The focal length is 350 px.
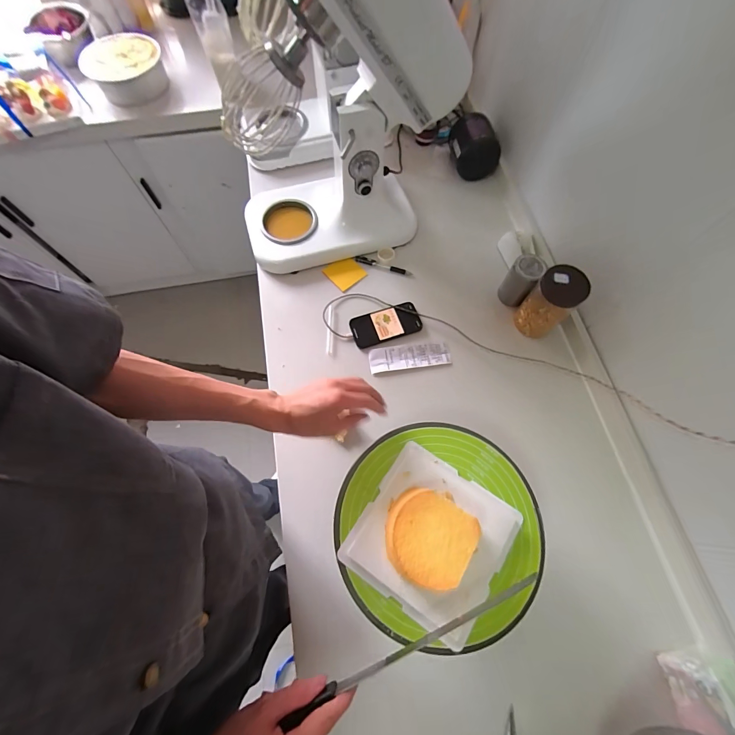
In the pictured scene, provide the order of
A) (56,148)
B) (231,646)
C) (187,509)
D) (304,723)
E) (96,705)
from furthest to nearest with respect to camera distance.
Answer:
(56,148), (231,646), (304,723), (187,509), (96,705)

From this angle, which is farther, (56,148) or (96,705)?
(56,148)

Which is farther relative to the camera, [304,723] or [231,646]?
[231,646]

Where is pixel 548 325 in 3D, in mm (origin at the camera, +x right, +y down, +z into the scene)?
(366, -84, 701)

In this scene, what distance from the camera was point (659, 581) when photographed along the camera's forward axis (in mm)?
588

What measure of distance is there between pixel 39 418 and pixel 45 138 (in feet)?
4.232

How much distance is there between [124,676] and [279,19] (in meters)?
1.040

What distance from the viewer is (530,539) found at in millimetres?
482

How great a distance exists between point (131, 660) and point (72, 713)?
3.7 cm

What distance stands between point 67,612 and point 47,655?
0.063 ft

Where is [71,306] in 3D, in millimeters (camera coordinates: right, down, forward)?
(-250, -51, 293)

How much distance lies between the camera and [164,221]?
52.16 inches

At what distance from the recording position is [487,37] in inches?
34.22

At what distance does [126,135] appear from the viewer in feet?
3.378

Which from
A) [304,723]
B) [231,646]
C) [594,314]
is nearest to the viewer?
[304,723]

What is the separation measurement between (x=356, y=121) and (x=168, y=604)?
733 millimetres

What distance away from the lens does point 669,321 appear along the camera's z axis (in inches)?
23.18

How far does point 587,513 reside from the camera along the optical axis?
0.656 meters

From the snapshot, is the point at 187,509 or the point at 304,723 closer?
the point at 187,509

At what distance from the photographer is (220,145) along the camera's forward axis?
1083 mm

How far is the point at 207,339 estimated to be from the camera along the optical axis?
166.3 centimetres

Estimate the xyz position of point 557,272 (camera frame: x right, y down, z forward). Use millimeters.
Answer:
(352, -175, 641)

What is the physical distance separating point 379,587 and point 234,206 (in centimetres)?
131.6
